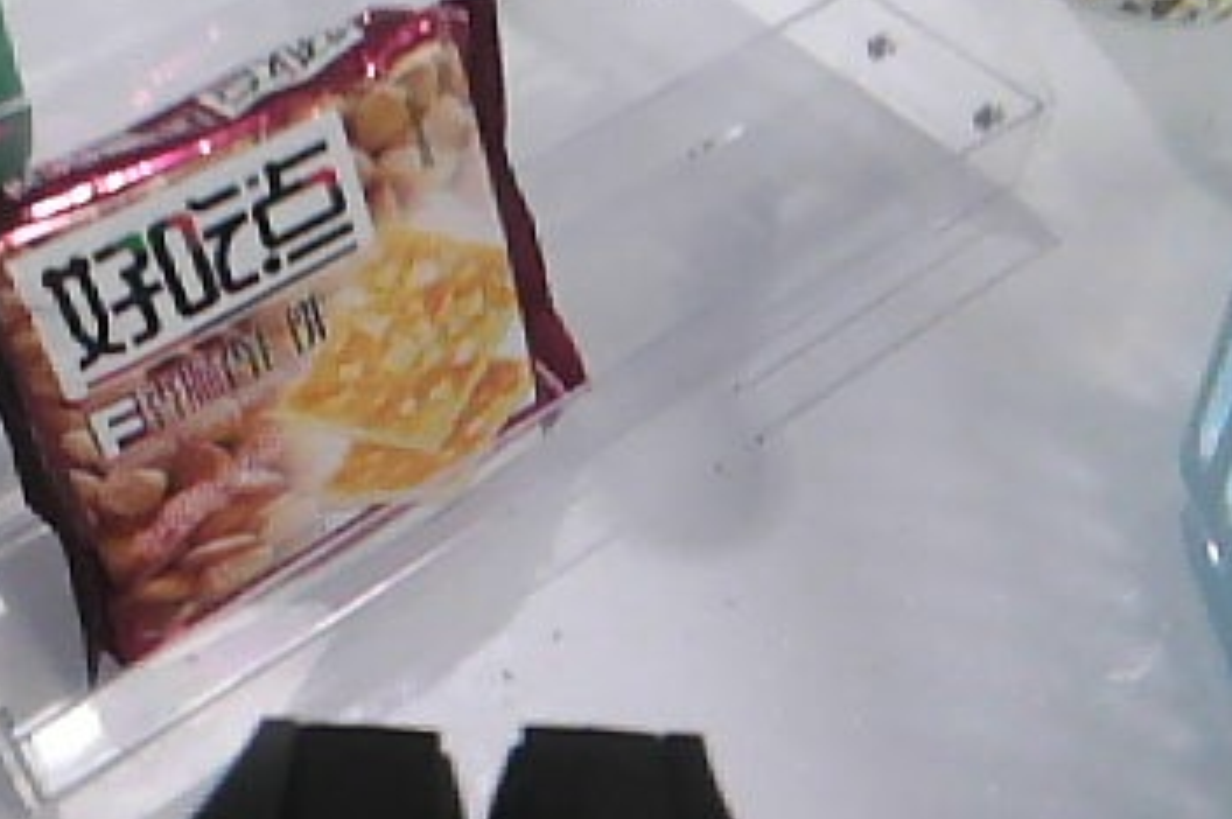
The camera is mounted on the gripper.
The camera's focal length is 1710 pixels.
The picture puts the maroon-edged cracker packet @ (250, 327) at a depth of 37.6 cm.
The span of the maroon-edged cracker packet @ (250, 327) from edge to edge is 13.5 cm.
